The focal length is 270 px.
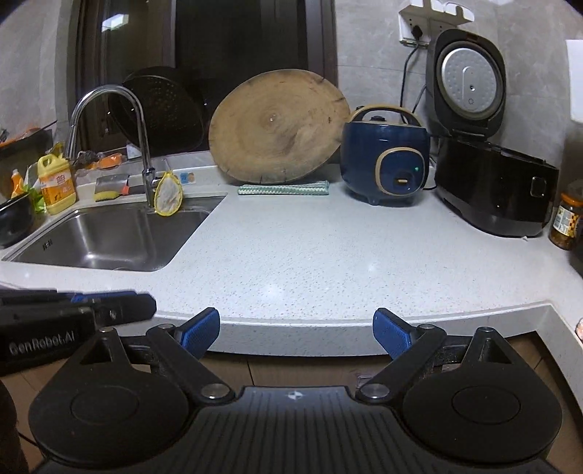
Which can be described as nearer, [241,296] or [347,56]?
[241,296]

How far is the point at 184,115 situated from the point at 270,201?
1.274ft

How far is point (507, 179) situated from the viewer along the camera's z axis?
0.39 m

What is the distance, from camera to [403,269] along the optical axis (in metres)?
0.37

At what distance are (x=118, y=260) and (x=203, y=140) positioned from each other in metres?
0.49

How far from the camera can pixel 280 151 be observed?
68.5cm

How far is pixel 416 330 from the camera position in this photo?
93mm

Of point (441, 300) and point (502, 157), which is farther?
point (502, 157)

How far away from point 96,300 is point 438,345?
0.16 m

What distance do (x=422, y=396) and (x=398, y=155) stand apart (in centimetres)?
52.9

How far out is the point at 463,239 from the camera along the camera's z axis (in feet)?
1.45

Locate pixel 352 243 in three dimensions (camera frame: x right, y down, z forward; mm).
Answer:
(92, -4, 439)

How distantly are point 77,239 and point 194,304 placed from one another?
0.79 metres

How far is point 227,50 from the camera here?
2.284 ft

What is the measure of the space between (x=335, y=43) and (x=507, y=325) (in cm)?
76.8

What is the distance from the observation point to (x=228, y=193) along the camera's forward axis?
70.6 cm

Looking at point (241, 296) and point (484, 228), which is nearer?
point (241, 296)

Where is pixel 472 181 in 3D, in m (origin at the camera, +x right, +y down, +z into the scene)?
(0.355, -0.127, 0.455)

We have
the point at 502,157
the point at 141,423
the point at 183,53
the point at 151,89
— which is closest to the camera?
the point at 141,423

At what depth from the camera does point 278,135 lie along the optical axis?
26.69 inches

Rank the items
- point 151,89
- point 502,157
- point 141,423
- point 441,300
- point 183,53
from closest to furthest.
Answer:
point 141,423 → point 441,300 → point 502,157 → point 151,89 → point 183,53

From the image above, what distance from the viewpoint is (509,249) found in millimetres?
399

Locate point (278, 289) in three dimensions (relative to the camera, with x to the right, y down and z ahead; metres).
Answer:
(-0.021, 0.055, 0.338)
